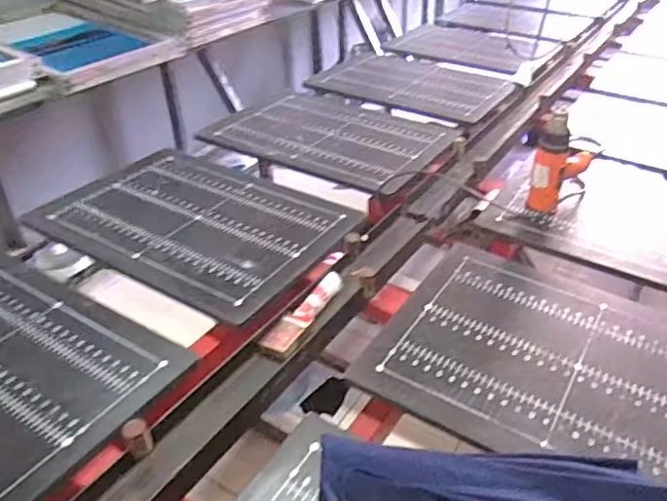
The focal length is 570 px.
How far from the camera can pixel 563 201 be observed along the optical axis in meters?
1.214

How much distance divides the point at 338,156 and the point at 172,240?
1.643 feet

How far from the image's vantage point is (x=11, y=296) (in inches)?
41.02

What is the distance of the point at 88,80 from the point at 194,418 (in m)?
1.548

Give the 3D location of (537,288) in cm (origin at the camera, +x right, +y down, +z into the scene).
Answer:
(37.6, 6.9, 101.8)

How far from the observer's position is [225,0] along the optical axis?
2.341 metres

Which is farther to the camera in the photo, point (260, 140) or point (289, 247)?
point (260, 140)

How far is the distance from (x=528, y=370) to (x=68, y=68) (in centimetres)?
173.7

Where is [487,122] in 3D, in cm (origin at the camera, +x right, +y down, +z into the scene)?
(47.9, -39.9, 173.1)

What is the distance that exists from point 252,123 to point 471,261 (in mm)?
826

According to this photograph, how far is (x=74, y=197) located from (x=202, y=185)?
278mm

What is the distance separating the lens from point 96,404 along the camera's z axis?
0.818 metres

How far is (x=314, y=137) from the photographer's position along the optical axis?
5.126 feet

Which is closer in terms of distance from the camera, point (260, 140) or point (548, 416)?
point (548, 416)

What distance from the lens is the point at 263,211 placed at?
1.244 metres

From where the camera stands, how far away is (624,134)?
1831 mm

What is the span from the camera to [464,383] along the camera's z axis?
32.58 inches

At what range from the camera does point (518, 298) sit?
979 millimetres

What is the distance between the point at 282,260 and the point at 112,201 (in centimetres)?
46.4

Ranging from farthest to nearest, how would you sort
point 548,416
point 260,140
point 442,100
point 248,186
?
point 442,100, point 260,140, point 248,186, point 548,416

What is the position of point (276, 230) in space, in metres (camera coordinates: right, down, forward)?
(-0.117, -0.041, 1.179)

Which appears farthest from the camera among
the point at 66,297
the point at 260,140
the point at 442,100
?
the point at 442,100

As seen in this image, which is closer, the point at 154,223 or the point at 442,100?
the point at 154,223
